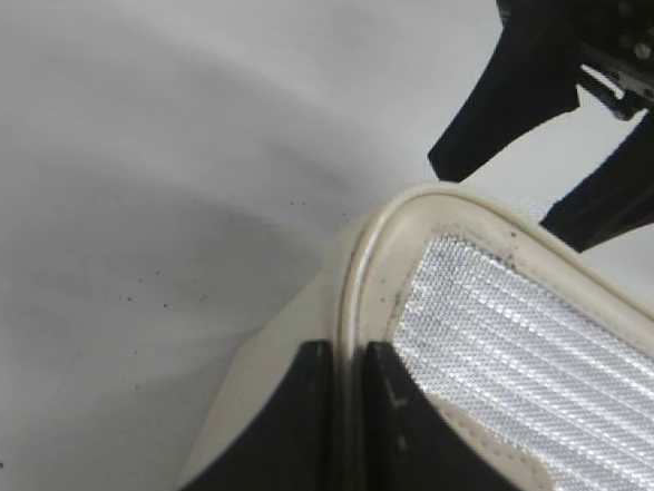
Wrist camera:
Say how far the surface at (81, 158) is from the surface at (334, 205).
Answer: roughly 13.1cm
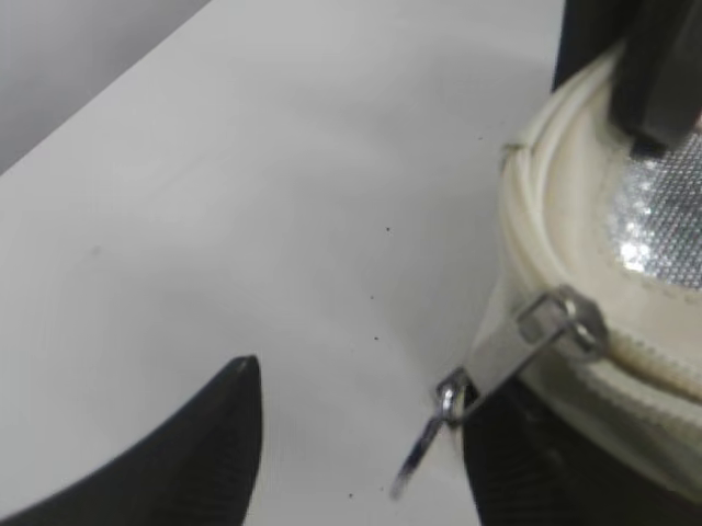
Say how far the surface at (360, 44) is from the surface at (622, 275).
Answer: roughly 29.8cm
